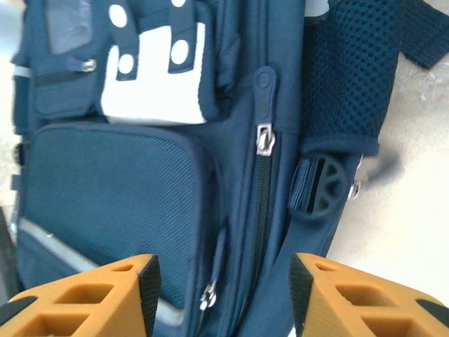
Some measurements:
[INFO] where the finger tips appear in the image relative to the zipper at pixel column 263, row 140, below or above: below
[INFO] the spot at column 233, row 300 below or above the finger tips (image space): below
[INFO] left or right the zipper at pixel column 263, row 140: right
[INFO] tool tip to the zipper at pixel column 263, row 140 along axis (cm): 6.6
